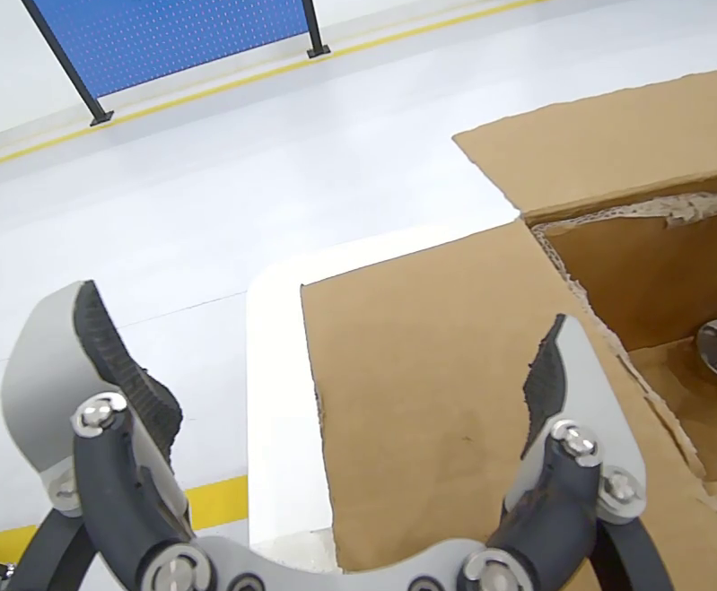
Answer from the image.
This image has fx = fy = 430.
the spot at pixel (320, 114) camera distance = 2.01 meters
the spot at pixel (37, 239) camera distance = 1.74 meters
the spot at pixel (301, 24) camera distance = 2.40 meters
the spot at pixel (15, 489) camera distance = 1.07 meters
